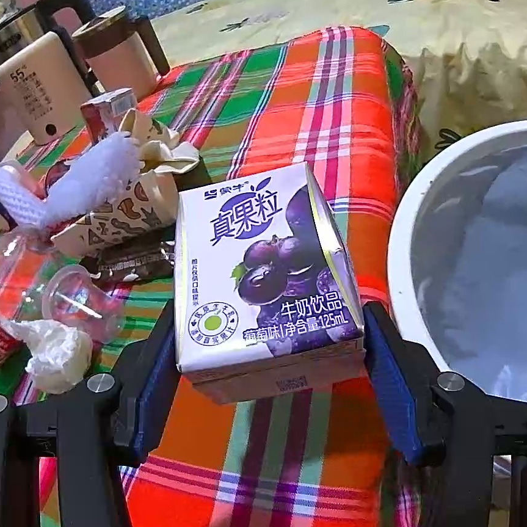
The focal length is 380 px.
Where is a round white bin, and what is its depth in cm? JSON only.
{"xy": [431, 198], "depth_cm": 21.5}
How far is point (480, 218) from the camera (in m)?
0.247
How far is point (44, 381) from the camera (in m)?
0.167
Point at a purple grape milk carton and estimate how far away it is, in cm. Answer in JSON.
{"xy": [268, 308], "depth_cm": 9.9}
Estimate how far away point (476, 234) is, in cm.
24.9
